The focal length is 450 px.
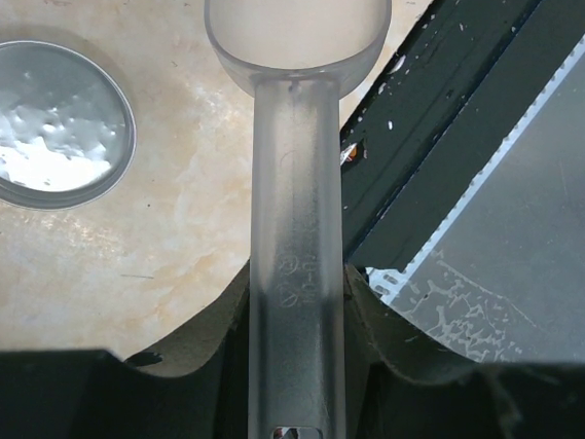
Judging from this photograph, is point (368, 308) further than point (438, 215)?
No

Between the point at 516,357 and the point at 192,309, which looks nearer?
the point at 192,309

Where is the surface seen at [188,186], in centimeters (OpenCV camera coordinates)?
(-6.3, -2.0, 27.2)

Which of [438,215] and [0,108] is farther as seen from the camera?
[438,215]

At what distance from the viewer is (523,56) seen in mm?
313

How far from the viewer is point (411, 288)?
37.1cm

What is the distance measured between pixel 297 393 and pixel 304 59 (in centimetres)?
8.9

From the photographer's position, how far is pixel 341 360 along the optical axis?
0.383 ft

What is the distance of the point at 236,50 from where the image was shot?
0.129m

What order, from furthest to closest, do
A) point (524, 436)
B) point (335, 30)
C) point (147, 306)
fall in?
1. point (147, 306)
2. point (335, 30)
3. point (524, 436)

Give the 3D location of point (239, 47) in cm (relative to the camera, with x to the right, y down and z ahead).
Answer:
(-1.5, -5.0, 12.8)

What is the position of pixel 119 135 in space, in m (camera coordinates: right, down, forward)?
(-0.094, -0.046, 0.243)

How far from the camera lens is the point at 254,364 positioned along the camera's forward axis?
10.5cm

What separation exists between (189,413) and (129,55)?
223mm

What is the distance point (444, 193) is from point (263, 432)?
273mm

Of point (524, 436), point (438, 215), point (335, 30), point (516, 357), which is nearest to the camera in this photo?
point (524, 436)

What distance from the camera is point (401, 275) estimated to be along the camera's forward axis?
0.360 m

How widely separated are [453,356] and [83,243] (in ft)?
0.785

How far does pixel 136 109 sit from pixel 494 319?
37.2 centimetres

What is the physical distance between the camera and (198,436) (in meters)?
0.056

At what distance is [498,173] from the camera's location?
0.352 meters

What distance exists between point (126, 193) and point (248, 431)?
0.193m

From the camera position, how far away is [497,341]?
1.459 ft
